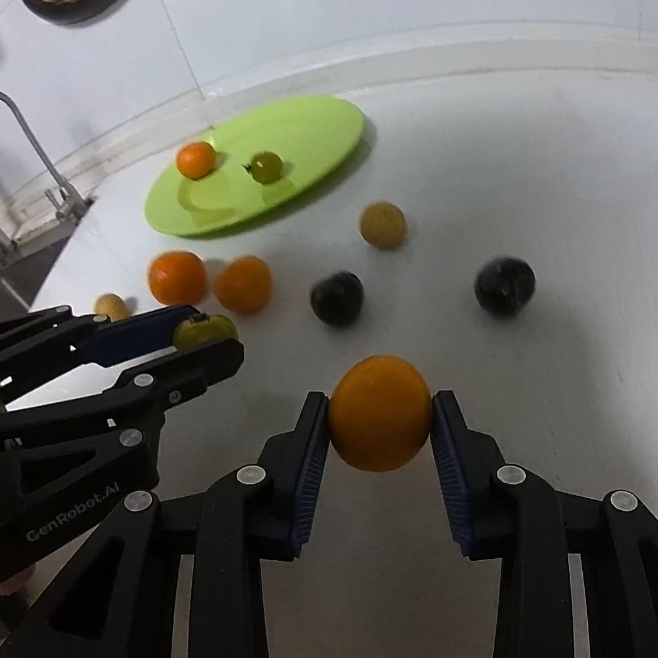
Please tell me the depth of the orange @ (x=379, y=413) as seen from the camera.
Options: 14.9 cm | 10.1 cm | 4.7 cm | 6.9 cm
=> 10.1 cm
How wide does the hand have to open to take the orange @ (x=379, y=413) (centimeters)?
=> 2.9 cm
